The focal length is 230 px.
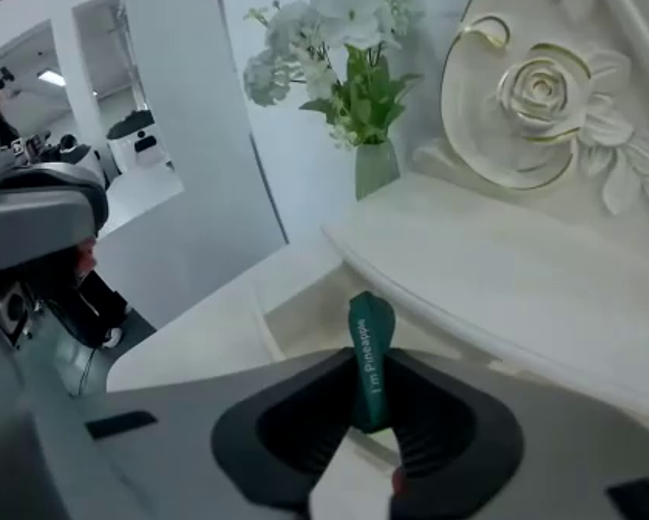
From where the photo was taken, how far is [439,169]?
0.196 m

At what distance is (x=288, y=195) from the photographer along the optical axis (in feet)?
2.289

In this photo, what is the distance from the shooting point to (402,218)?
0.177m

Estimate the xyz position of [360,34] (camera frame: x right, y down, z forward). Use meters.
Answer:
(0.014, -0.123, 0.094)

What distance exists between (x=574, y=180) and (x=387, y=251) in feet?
0.499

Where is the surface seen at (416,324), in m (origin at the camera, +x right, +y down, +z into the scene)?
(0.078, 0.057, 0.191)

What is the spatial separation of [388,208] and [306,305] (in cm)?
10.7

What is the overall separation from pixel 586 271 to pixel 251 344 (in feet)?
0.936

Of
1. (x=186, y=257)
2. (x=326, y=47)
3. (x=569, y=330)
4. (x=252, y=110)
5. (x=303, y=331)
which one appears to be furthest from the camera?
(x=186, y=257)

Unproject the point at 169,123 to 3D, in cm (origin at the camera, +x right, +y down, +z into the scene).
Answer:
(-42.4, -34.1, 51.6)

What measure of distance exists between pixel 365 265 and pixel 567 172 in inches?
6.44

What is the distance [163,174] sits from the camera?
82.0 cm

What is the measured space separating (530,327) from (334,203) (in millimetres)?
436

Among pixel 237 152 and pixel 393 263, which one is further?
pixel 237 152

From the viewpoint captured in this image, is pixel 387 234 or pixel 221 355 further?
pixel 221 355

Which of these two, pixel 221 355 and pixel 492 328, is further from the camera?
pixel 221 355

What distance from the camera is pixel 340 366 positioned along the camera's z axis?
0.302 ft

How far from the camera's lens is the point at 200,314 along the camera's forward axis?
269 millimetres

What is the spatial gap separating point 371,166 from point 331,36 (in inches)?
5.47

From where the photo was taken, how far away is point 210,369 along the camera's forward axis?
0.708 feet

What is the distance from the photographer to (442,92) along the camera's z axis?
145 mm

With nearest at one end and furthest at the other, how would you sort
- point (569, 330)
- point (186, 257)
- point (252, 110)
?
point (569, 330), point (252, 110), point (186, 257)

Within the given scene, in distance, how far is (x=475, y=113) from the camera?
0.139 metres
